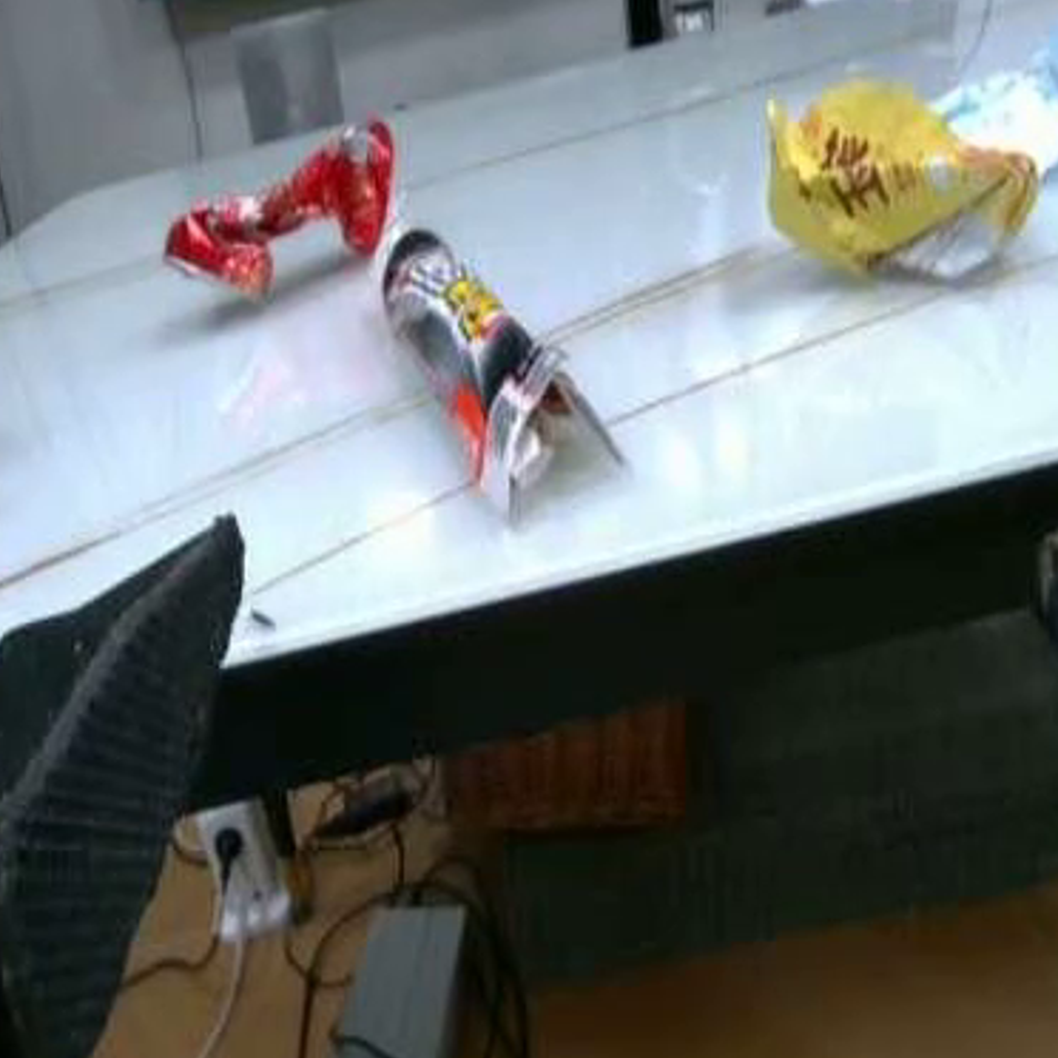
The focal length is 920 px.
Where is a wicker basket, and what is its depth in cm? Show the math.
Position in the image: (610, 772)
Edge pixels: (446, 794), (685, 760)
Span in pixels = sqrt((685 - 446)^2 + (794 - 760)^2) = 241 px
Real span: about 28.8 cm
Distance from the camera = focal length * real span / span in pixels = 920 * 28.8 / 241 = 109.9 cm
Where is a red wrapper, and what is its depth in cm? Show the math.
Position in the image: (223, 234)
Edge pixels: (196, 275), (390, 174)
Span in pixels = sqrt((390 - 196)^2 + (275 - 174)^2) = 219 px
Real span: about 10.9 cm
Distance from the camera = focal length * real span / span in pixels = 920 * 10.9 / 219 = 45.8 cm
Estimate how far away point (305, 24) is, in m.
1.894
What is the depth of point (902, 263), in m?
0.341
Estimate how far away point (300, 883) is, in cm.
129.8
